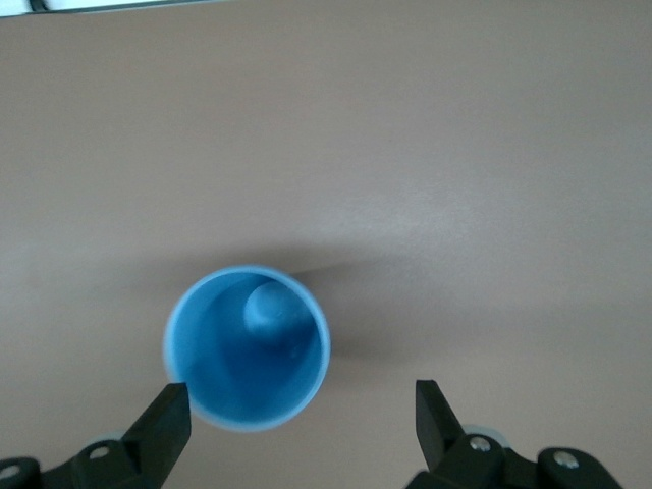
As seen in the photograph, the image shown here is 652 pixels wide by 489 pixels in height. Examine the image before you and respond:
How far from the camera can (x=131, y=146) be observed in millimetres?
311

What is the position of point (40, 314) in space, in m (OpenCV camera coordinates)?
(-0.232, 0.055, 0.314)

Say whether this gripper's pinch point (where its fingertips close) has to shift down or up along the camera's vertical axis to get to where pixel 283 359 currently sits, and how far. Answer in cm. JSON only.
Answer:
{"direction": "down", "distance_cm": 2.7}

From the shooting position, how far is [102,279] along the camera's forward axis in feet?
1.025

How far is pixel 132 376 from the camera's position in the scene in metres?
0.312

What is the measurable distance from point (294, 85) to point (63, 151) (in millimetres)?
193

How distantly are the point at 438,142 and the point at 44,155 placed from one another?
31.3cm

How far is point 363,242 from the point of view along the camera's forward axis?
30.5 centimetres

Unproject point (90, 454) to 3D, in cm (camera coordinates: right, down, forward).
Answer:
(-6.2, 5.5, 10.2)

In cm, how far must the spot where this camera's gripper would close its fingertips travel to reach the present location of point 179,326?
8.7

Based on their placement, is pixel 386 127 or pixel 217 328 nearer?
pixel 217 328

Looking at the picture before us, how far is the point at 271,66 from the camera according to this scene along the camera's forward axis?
0.306 metres

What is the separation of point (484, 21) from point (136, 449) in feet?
1.134

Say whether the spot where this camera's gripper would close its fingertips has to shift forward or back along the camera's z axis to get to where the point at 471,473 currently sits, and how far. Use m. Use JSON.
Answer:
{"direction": "back", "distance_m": 0.071}

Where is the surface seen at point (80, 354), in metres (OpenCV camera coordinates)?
(-0.199, 0.087, 0.313)

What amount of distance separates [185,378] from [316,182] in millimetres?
168

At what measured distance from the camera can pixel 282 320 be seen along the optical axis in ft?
1.008

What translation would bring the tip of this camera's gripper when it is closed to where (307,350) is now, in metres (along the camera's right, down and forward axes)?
(-0.005, 0.020, 0.136)

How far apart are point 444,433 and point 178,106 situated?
29.7cm

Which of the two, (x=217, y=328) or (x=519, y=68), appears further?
(x=519, y=68)

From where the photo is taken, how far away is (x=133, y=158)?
1.020 ft

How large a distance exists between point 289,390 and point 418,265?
5.29 inches

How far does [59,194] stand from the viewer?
31.3 cm

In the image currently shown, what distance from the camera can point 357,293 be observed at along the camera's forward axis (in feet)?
1.003
